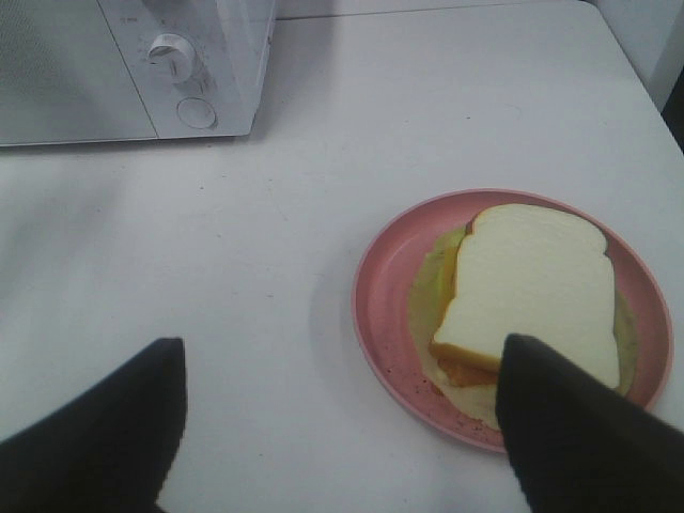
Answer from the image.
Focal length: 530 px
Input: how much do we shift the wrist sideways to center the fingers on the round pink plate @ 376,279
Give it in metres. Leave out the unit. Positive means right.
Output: 0.032
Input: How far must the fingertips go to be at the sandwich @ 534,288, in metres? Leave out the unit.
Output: 0.261
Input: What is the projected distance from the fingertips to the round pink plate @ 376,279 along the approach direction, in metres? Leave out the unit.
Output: 0.269
